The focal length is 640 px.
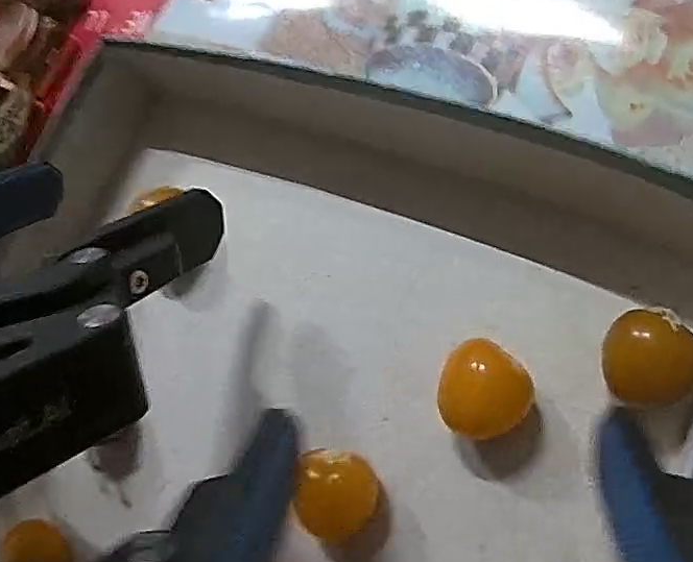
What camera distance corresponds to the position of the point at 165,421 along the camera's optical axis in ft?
0.60

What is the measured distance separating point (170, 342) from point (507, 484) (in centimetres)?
10.7

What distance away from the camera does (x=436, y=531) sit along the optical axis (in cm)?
14.6

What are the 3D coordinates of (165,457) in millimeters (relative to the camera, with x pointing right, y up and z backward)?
(-55, -52, -180)

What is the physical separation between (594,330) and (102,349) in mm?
109

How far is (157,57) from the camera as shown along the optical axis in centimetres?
18.9

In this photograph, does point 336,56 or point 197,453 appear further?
point 336,56

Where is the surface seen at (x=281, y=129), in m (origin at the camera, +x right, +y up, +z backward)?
(-0.021, 0.046, -0.195)

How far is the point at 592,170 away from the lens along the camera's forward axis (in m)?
0.13

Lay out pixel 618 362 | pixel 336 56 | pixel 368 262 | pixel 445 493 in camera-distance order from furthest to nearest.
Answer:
pixel 336 56
pixel 368 262
pixel 445 493
pixel 618 362

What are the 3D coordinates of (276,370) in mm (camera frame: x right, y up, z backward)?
(-19, -24, -174)

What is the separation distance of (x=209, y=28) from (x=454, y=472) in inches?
7.15

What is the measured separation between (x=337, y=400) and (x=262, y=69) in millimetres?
92

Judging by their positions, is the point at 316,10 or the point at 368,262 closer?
the point at 368,262

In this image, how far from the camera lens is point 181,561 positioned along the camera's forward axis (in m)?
0.08

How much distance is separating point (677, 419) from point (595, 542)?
0.113 feet

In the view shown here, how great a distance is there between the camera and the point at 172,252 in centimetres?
14.0

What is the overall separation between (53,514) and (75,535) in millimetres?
13

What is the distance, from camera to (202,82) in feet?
0.64

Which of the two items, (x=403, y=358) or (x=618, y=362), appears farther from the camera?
(x=403, y=358)

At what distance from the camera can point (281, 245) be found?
185 millimetres

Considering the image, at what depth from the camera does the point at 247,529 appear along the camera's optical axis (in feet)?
0.28

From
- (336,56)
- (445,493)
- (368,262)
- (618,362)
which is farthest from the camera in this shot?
(336,56)
